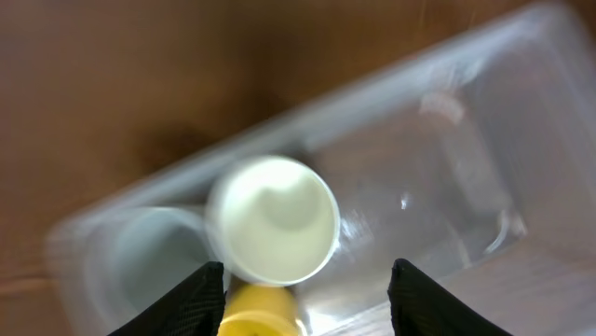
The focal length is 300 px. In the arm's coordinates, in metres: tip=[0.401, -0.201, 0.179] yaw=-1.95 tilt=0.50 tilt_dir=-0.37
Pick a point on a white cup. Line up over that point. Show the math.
White cup: pixel (272, 204)
Spot straight below the gripper: (299, 225)
Offset right in the picture ≈ -0.018 m
Offset up in the picture ≈ 0.013 m
Picture right, in the arm's axes = (cos(yaw), sin(yaw)) = (cos(-1.95), sin(-1.95)) = (-0.370, -0.929)
Picture up, in the arm's axes = (-sin(yaw), cos(yaw)) = (0.929, -0.370)
Move = offset right × picture right + offset up × picture up = -0.018 × (-0.370, -0.929) + 0.013 × (0.929, -0.370) = (0.019, 0.012) m
New position = tip + move = (0.401, -0.201) + (0.019, 0.012) = (0.420, -0.189) m
Distance to move = √(0.019² + 0.012²) = 0.022 m
Lined up to begin with (within 0.02 m)? 0.022 ≥ 0.02, so no
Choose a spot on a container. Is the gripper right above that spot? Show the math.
Container: pixel (448, 146)
Spot straight below the gripper: (299, 225)
Offset right in the picture ≈ 0.136 m
Offset up in the picture ≈ 0.063 m
Picture right, in the arm's axes = (cos(yaw), sin(yaw)) = (cos(-1.95), sin(-1.95)) = (-0.370, -0.929)
Picture up, in the arm's axes = (-sin(yaw), cos(yaw)) = (0.929, -0.370)
Move = offset right × picture right + offset up × picture up = 0.136 × (-0.370, -0.929) + 0.063 × (0.929, -0.370) = (0.008, -0.150) m
New position = tip + move = (0.401, -0.201) + (0.008, -0.150) = (0.409, -0.351) m
Distance to move = √(0.008² + (-0.150)²) = 0.150 m
Lined up (within 0.02 m)? 0.150 ≥ 0.02, so no
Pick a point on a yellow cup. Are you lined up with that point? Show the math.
Yellow cup: pixel (259, 315)
Spot straight below the gripper: (299, 225)
Offset right in the picture ≈ -0.026 m
Offset up in the picture ≈ -0.058 m
Picture right, in the arm's axes = (cos(yaw), sin(yaw)) = (cos(-1.95), sin(-1.95)) = (-0.370, -0.929)
Picture up, in the arm's axes = (-sin(yaw), cos(yaw)) = (0.929, -0.370)
Move = offset right × picture right + offset up × picture up = -0.026 × (-0.370, -0.929) + (-0.058) × (0.929, -0.370) = (-0.044, 0.046) m
New position = tip + move = (0.401, -0.201) + (-0.044, 0.046) = (0.357, -0.155) m
Distance to move = √((-0.044)² + 0.046²) = 0.064 m
Lined up (within 0.02 m)? 0.064 ≥ 0.02, so no
